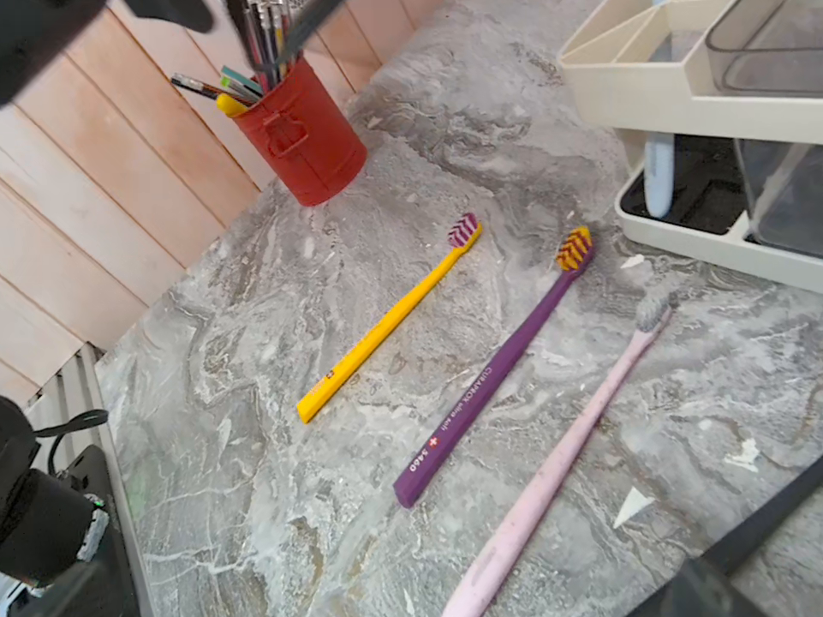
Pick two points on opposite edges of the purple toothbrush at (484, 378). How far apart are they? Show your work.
Real size ≈ 18.2 cm
Opposite edges: (398, 501), (589, 232)
Size in pixels = sqrt((589 - 398)^2 + (501 - 232)^2) = 330 px
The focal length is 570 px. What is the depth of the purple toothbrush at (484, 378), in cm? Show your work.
Distance = focal length * real size / size in pixels = 570 * 18.2 / 330 = 31.4 cm
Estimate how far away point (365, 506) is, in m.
0.328
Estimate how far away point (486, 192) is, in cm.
45.4
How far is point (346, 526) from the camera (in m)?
0.325
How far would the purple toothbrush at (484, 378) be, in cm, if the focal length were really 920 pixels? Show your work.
Distance = focal length * real size / size in pixels = 920 * 18.2 / 330 = 50.7 cm
